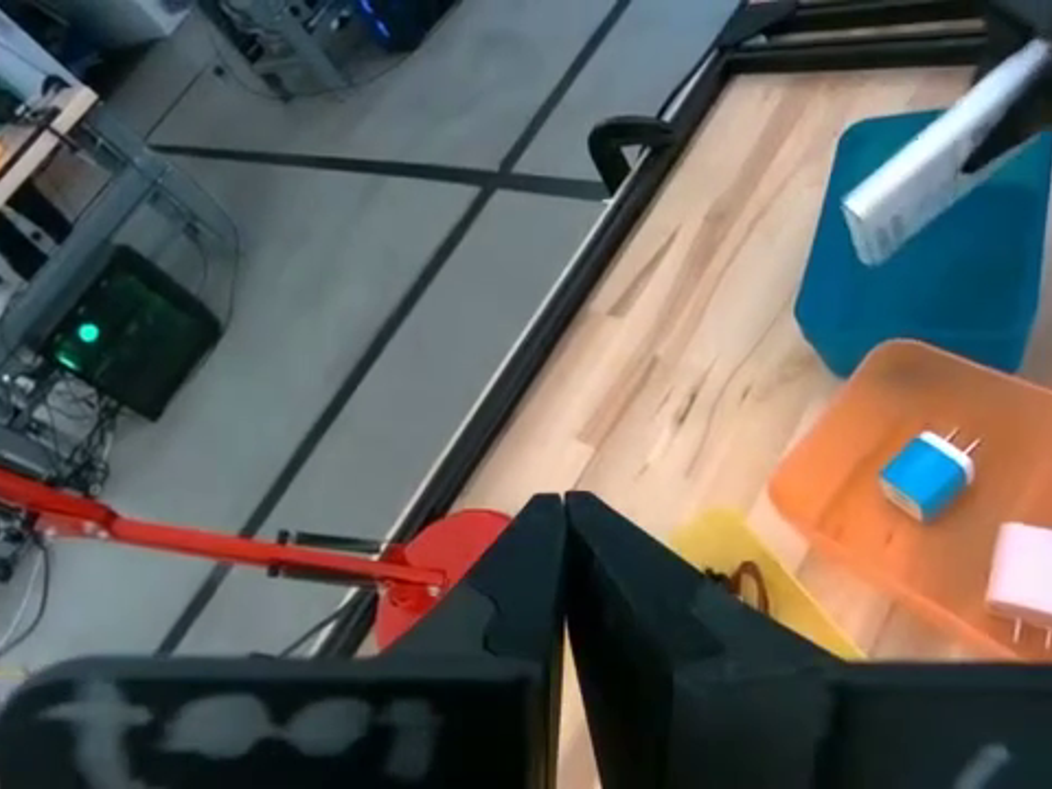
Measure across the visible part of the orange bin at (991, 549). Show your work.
Actual size ≈ 13.5 cm
Opposite edges: (960, 636), (1050, 391)
Size in pixels = √((1050 − 960)² + (636 − 391)²) = 261 px
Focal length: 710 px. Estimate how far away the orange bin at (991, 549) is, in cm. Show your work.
Distance from the camera = focal length × actual size / size in pixels = 710 × 13.5 / 261 = 36.7 cm
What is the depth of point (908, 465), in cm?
39.9
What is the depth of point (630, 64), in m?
2.21
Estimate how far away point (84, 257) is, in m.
2.58
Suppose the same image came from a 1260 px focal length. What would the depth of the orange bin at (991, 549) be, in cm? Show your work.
Distance from the camera = focal length × actual size / size in pixels = 1260 × 13.5 / 261 = 65.2 cm
